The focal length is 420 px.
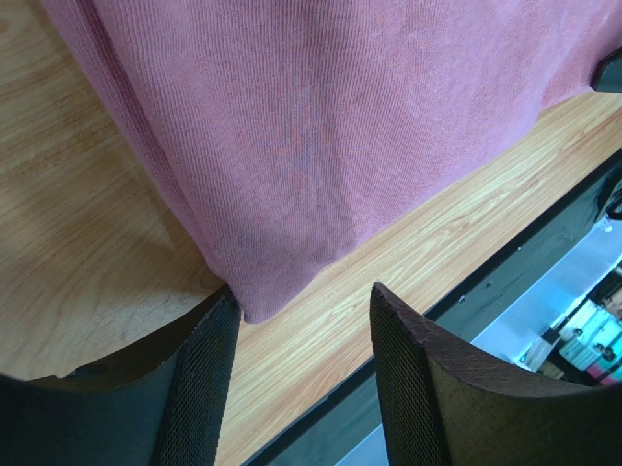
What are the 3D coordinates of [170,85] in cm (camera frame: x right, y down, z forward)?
(-2.9, -3.0, 8.5)

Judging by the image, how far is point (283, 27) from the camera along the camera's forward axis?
97mm

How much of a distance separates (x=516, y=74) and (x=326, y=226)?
9.9cm

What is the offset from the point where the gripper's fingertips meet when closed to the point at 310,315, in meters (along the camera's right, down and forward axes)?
(0.003, 0.018, 0.049)

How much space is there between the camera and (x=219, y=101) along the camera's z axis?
0.097 meters

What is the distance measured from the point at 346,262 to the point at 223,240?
80mm

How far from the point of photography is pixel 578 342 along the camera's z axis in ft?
11.674

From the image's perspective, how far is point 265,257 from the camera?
138 millimetres

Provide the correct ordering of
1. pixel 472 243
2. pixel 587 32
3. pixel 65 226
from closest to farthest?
pixel 65 226
pixel 587 32
pixel 472 243

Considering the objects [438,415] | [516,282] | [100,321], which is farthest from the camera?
[516,282]

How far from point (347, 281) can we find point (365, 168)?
7.2 cm

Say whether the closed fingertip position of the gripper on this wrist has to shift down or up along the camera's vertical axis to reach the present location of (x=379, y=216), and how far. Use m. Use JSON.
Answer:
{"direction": "up", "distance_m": 0.027}

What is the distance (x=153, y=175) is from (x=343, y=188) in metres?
0.065

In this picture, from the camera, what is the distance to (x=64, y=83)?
0.080m

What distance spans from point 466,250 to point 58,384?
0.259 m

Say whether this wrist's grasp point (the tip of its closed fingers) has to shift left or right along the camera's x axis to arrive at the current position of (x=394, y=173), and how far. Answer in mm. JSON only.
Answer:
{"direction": "right", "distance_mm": 34}

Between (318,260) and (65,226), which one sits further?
(318,260)

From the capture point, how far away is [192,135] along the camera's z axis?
0.313 feet

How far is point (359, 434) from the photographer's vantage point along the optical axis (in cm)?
37.2

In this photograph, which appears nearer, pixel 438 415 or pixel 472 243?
pixel 438 415

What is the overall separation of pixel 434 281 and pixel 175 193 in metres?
0.209

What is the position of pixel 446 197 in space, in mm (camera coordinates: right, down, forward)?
(68, -18, 213)

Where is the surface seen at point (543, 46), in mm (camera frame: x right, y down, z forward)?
(93, -74, 168)

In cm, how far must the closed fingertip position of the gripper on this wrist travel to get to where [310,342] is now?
7.5

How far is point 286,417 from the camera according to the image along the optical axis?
25.5 cm

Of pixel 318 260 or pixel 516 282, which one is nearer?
pixel 318 260

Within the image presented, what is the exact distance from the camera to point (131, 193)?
4.04 inches
